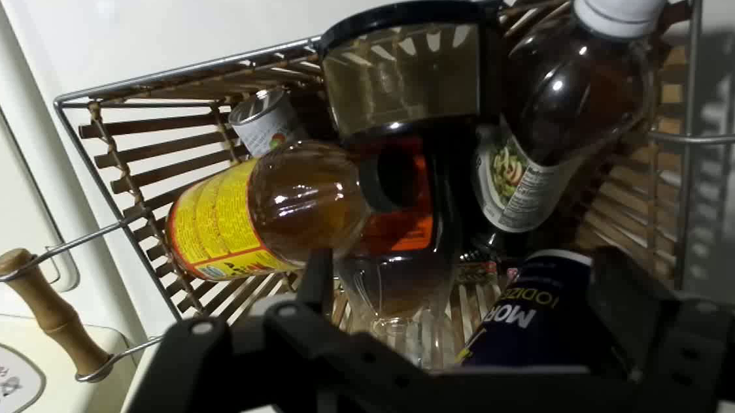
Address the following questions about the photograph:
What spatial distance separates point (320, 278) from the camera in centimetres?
13.4

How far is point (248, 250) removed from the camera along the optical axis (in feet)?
0.856

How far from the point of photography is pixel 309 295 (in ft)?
0.412

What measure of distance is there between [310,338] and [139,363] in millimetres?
500

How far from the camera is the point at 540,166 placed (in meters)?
0.226

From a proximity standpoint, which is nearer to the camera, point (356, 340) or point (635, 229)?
point (356, 340)

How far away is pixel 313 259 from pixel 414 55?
9.0cm

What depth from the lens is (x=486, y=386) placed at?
9.2 cm

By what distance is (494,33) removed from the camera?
185 mm

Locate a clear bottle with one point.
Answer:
[404, 293]

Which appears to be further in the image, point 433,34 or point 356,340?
point 433,34

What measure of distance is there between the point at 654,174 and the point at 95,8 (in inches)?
15.17

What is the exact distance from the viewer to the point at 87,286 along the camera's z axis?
19.93 inches

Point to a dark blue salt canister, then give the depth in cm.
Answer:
(527,326), 26.2 cm

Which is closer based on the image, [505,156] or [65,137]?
[505,156]

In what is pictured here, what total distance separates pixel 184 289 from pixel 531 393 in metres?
0.307

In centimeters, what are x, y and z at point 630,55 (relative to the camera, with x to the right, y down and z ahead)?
(10.2, -5.9, 18.5)

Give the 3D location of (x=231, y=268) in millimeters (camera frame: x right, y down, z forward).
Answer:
(-81, 37, 288)

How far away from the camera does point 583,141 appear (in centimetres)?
20.9
